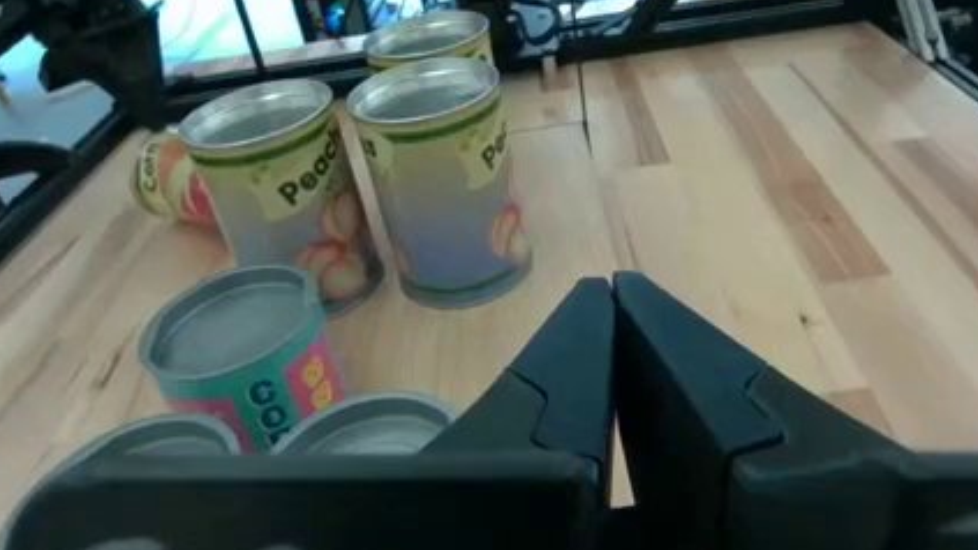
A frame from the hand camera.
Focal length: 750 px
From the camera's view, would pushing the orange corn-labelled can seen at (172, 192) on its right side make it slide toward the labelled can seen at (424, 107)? no
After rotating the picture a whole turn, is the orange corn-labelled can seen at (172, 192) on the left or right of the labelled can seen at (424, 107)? left
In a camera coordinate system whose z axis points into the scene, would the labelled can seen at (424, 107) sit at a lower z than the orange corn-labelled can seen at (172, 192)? yes
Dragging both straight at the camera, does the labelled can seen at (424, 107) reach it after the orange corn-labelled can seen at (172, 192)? no
